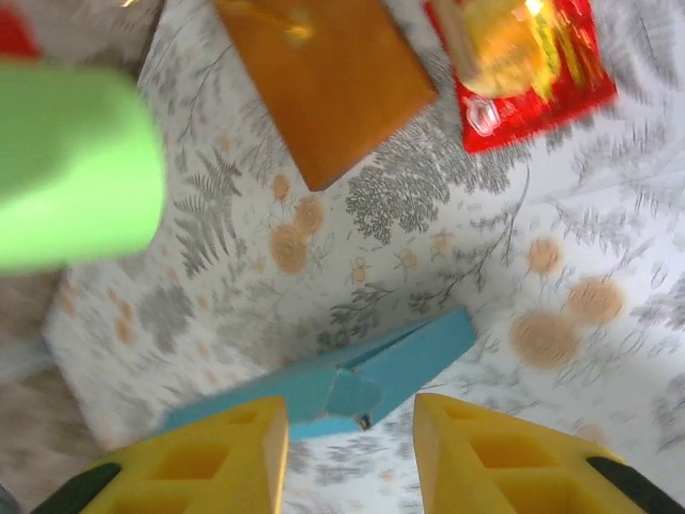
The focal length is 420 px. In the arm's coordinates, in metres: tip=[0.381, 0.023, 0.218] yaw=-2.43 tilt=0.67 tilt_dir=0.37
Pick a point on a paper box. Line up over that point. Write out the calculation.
Paper box: at (353, 375)
Where the gripper would land: (549, 250)
Error right in the image ~ -0.052 m
Error up in the image ~ -0.040 m
Image right, in the arm's axes = (cos(yaw), sin(yaw)) = (cos(-2.43), sin(-2.43)) = (-0.757, -0.653)
Image up, in the arm's axes = (-sin(yaw), cos(yaw)) = (0.653, -0.757)
Move = error right * image right + error up * image up = -0.052 * (-0.757, -0.653) + (-0.040) * (0.653, -0.757) = (0.013, 0.064) m
Goal = tip + move = (0.381, 0.023) + (0.013, 0.064) = (0.394, 0.087) m
Distance to move = sqrt(0.013**2 + 0.064**2) = 0.065 m
Already lined up (within 0.02 m)? 0.065 >= 0.02, so no
